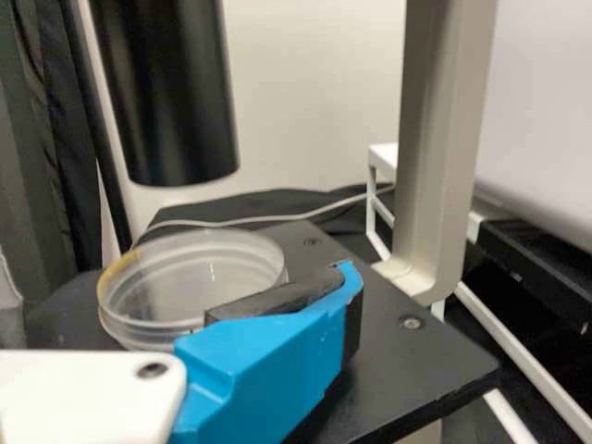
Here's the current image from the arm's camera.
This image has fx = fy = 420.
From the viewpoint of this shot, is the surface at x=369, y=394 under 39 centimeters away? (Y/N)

Y

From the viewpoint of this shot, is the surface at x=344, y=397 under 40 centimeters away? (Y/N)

Y

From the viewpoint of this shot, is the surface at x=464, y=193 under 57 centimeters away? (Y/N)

Y

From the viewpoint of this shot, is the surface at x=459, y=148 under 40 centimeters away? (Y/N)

Y

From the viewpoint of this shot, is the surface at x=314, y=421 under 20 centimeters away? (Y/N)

Y

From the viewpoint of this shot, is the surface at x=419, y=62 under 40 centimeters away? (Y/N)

Y

